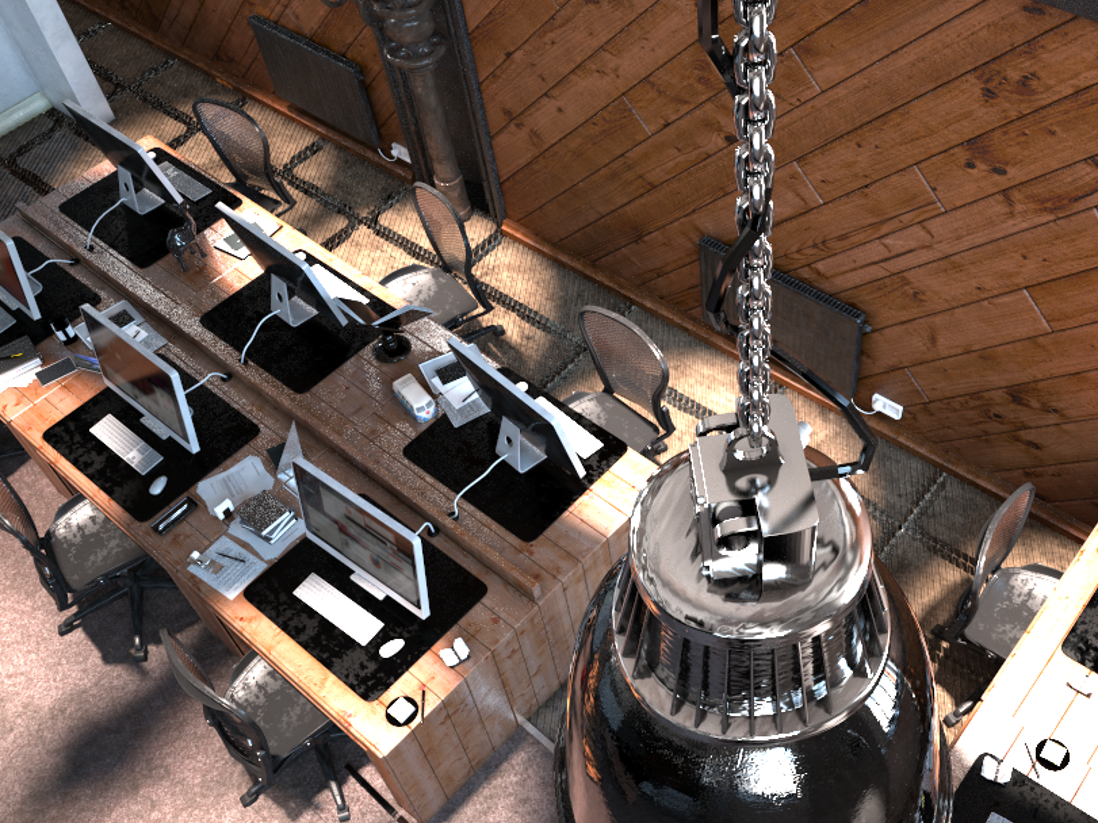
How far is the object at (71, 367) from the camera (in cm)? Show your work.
Endpoints: (35, 375), (97, 361)
Real span ≈ 31.5 cm
Span in pixels = sqrt((97 - 35)^2 + (375 - 361)^2) = 64 px
Focal length ≈ 1200 px
Depth = focal length * real span / span in pixels = 1200 * 31.5 / 64 = 590.6 cm
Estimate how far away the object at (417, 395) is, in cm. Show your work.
Endpoints: (398, 379), (432, 418)
Real span ≈ 25.0 cm
Span in pixels = sqrt((432 - 398)^2 + (418 - 379)^2) = 52 px
Depth = focal length * real span / span in pixels = 1200 * 25.0 / 52 = 576.9 cm
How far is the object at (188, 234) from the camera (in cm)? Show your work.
Endpoints: (181, 206), (204, 258)
Real span ≈ 30.0 cm
Span in pixels = sqrt((204 - 181)^2 + (258 - 206)^2) = 57 px
Depth = focal length * real span / span in pixels = 1200 * 30.0 / 57 = 631.6 cm
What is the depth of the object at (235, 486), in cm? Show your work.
Endpoints: (205, 503), (264, 468)
Real span ≈ 31.9 cm
Span in pixels = sqrt((264 - 205)^2 + (503 - 468)^2) = 69 px
Depth = focal length * real span / span in pixels = 1200 * 31.9 / 69 = 554.8 cm
